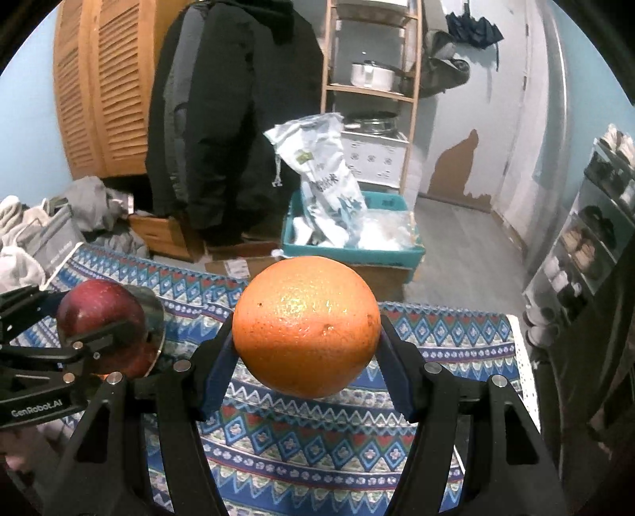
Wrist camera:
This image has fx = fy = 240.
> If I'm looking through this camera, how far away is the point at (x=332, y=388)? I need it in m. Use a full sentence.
The distance from the camera to the point at (x=332, y=388) is 0.086 m.
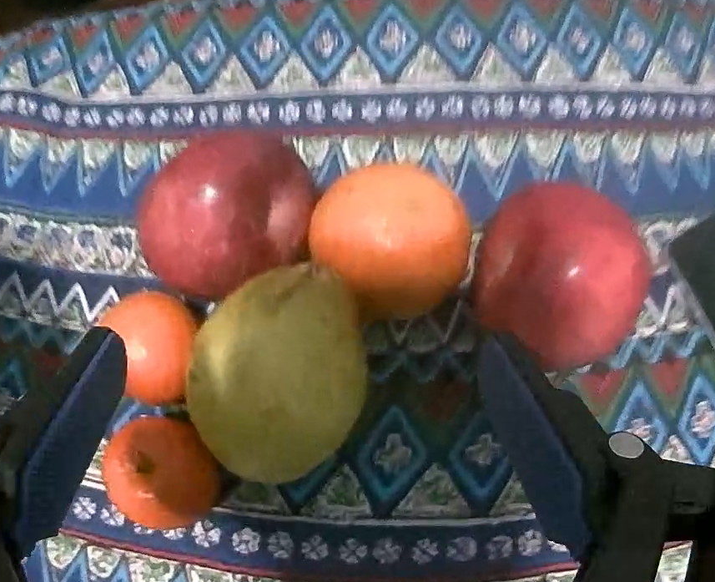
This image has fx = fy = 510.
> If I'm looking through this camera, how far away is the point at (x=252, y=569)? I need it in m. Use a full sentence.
The distance from the camera to the point at (x=252, y=569) is 0.184 m.
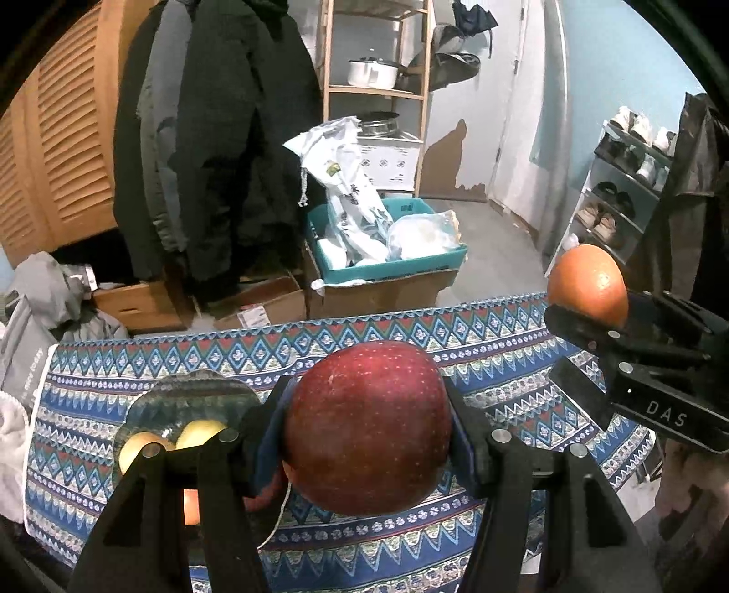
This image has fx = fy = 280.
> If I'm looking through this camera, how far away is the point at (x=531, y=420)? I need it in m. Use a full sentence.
The distance from the camera to the point at (x=531, y=420) is 0.334 m.
